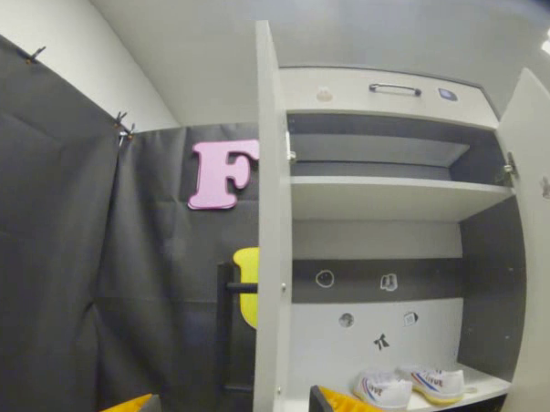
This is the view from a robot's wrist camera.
Which sits further from the lens, point 85,351 or point 437,278? Tell me briefly.
Answer:
Point 85,351 is further away.
Depth-wise, point 180,67 or point 53,112: which comes first? Tell me briefly.
Answer:
Point 53,112.
which of point 453,393 and point 59,358 does the camera see from farther away
Tell me briefly.
Answer:
Point 59,358 is further away.
Guess how far point 70,247 is from the lens. Tell me briefly.
Answer:
It's 110.5 centimetres away.
